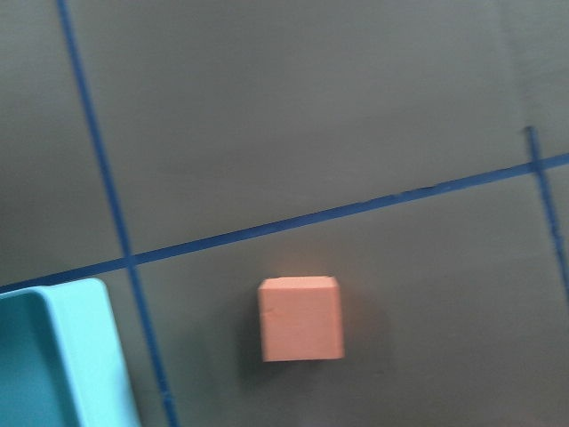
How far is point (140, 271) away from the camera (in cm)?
36.9

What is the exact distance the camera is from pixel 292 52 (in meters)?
0.358

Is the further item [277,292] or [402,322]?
[402,322]

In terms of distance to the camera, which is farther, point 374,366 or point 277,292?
point 374,366

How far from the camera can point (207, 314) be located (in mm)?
368

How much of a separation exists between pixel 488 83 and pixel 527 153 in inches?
2.76

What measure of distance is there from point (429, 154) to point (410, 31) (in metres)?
0.106

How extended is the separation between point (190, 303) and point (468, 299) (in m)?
0.244

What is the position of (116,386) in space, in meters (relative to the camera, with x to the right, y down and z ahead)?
(-0.146, 0.148, 0.358)

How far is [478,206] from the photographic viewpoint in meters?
0.362

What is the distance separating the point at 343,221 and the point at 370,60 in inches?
5.50

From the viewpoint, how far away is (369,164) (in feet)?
1.181

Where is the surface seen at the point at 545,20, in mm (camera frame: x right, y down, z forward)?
(223, -168, 352)

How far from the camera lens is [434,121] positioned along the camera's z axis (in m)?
0.356

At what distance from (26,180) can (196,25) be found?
20.4 centimetres

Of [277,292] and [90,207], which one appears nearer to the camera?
[277,292]

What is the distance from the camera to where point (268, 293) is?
317mm

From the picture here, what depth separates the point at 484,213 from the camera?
362 mm

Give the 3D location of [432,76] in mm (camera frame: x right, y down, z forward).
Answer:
(127, -119, 354)

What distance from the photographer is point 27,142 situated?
0.362 meters

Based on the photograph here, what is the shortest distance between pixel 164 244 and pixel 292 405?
0.608 ft
